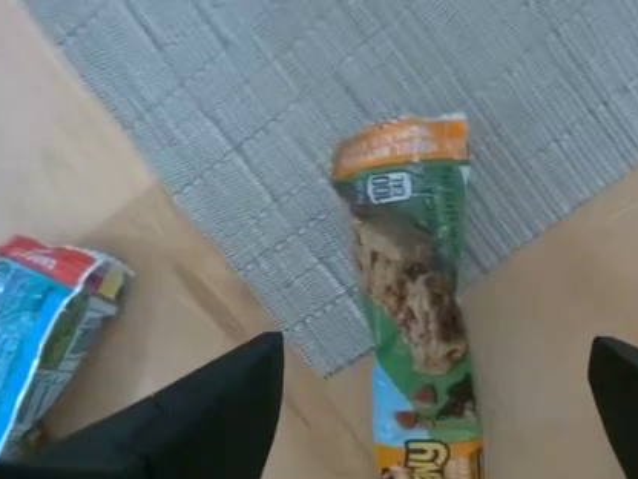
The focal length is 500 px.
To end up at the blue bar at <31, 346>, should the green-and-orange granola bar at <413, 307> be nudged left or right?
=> left
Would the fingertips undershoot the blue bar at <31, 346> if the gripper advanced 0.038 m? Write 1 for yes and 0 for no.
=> 0
